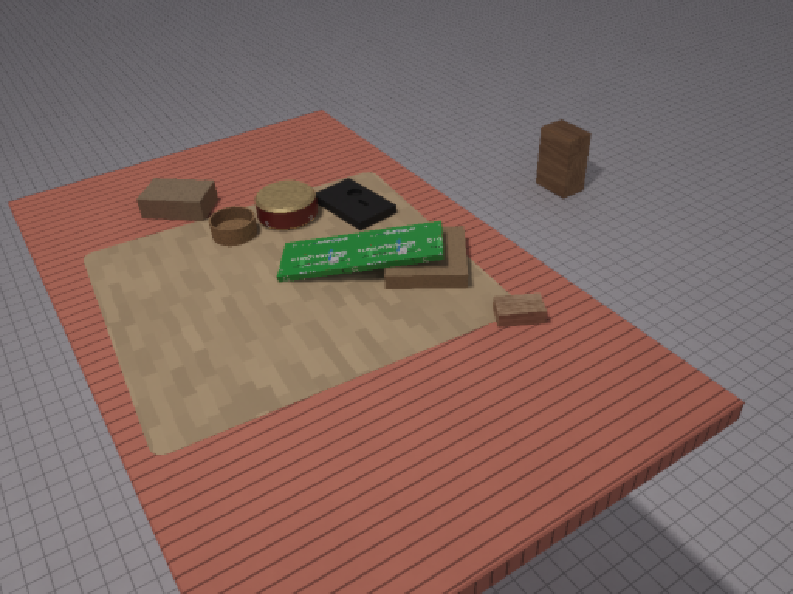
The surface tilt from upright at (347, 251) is 82°.
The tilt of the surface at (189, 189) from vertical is 90°.
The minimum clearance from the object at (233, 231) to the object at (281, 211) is 0.7 centimeters.
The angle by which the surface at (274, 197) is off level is 0°.
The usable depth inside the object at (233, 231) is 1.9 centimeters.
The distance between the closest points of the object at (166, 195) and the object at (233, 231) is 2.9 centimeters.
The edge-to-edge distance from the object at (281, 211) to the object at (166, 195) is 7.3 centimeters.
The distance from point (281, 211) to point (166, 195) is 17.6 centimeters.
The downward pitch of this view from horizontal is 38°.
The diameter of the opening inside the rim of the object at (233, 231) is 5.7 centimeters.
